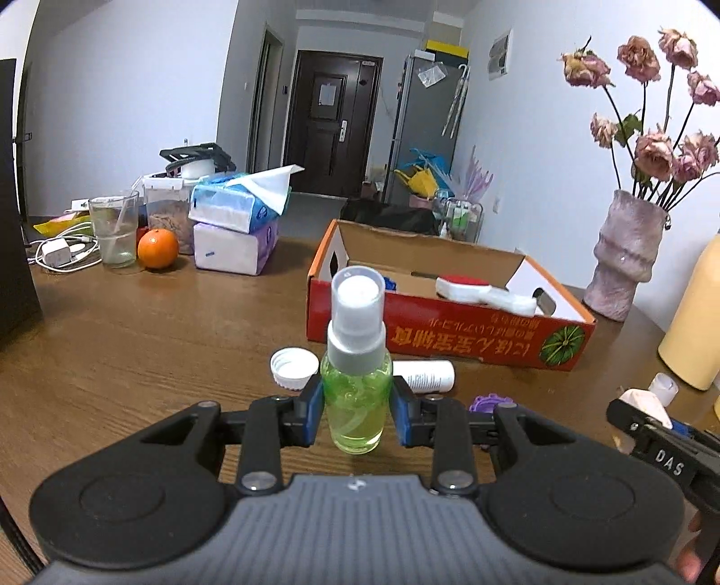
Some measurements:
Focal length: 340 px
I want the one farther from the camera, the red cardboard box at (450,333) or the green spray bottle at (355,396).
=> red cardboard box
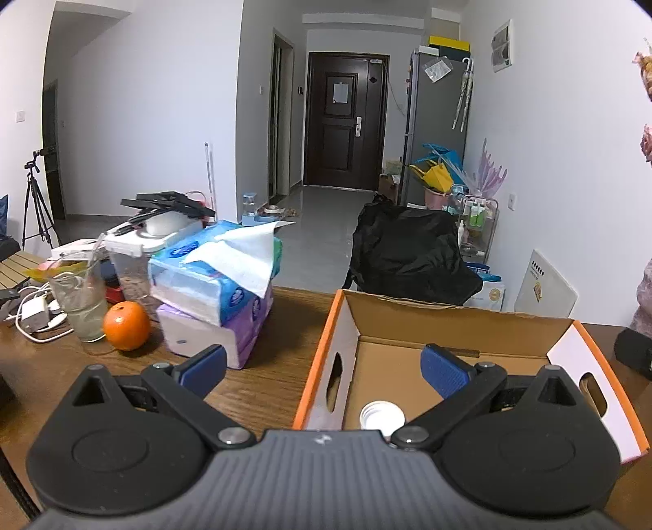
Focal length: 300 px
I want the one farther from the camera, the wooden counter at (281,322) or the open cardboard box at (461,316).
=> wooden counter
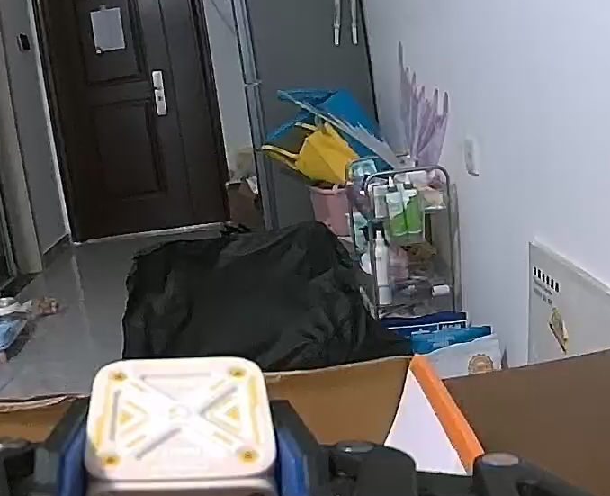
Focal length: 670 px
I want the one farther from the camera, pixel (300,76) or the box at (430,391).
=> pixel (300,76)
